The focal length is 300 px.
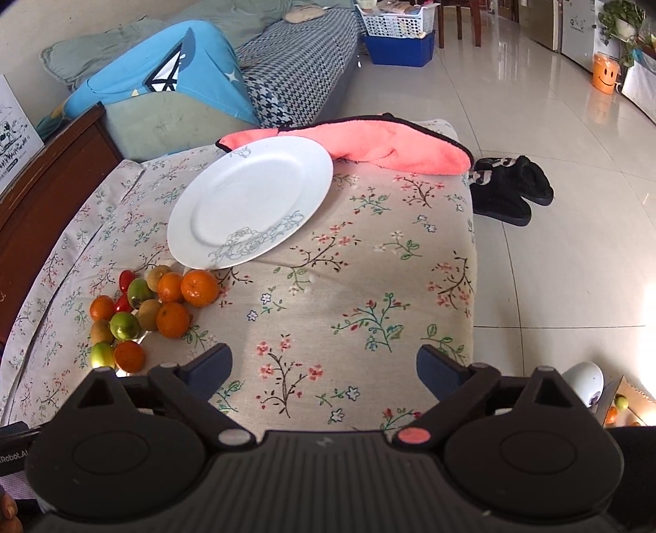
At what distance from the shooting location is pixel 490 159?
704 millimetres

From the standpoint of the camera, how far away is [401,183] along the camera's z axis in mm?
302

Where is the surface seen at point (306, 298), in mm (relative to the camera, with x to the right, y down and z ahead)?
(-13, 18, 241)

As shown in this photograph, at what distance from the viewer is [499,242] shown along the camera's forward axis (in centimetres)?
60.5

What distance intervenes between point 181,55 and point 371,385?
50.8 cm

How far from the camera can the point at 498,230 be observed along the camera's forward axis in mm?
625

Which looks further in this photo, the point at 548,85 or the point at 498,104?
the point at 548,85

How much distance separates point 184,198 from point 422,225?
0.284m

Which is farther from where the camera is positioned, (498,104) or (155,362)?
(498,104)

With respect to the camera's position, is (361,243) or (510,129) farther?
(510,129)

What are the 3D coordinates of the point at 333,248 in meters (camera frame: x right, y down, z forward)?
(0.009, -0.024, 0.267)

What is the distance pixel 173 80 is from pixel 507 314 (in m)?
0.730

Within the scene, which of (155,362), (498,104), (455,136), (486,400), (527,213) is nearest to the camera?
(486,400)

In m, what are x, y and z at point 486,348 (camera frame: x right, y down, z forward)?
(0.295, 0.131, 0.487)

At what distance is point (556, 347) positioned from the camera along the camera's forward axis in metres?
0.445

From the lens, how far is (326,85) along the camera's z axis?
0.860 m

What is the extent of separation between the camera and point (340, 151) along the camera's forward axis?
1.040 feet

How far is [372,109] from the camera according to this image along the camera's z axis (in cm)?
110.2

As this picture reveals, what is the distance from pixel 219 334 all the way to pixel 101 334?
14.0cm

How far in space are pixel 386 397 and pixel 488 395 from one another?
0.411 feet

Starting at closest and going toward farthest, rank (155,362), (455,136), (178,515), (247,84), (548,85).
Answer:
(178,515) < (155,362) < (455,136) < (247,84) < (548,85)

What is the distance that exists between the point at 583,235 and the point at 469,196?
567mm

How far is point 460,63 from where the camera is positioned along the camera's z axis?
1338 millimetres
